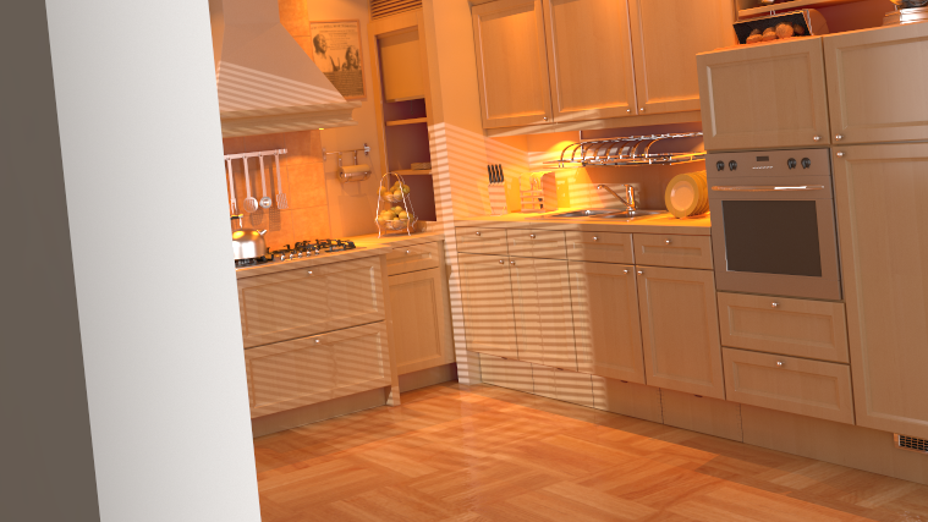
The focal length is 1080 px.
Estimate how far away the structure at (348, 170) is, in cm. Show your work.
Opposite edges: (324, 158), (370, 151)
Real size ≈ 28.4 cm
Size in the image = √((370 - 324)² + (158 - 151)²) = 47 px
Distance = focal length · real size / size in the image = 1080 · 28.4 / 47 = 652.6 cm
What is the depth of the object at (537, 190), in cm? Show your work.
Opposite edges: (539, 173), (539, 212)
Real size ≈ 22.5 cm
Size in the image = 212 - 173 = 39 px
Distance = focal length · real size / size in the image = 1080 · 22.5 / 39 = 623.1 cm
